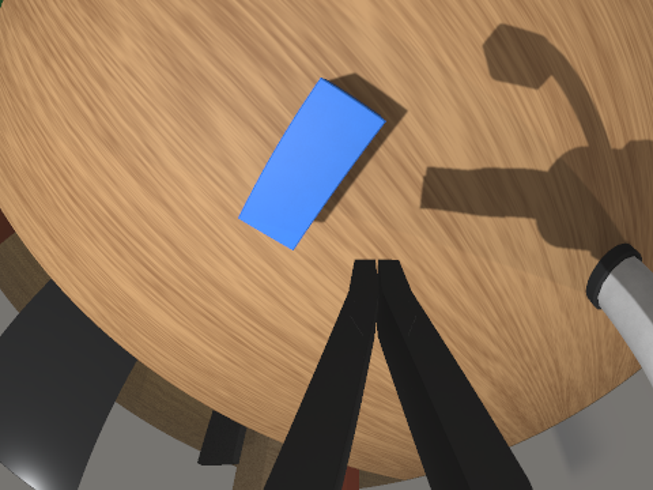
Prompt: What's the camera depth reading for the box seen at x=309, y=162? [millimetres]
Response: 157

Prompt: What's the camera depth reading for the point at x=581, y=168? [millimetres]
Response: 174

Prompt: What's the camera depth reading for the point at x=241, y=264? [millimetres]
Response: 257

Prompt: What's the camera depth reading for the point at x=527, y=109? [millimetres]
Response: 161

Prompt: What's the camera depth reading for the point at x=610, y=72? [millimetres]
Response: 123

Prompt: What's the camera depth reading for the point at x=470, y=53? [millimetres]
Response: 149

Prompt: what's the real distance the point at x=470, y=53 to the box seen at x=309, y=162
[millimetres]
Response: 136

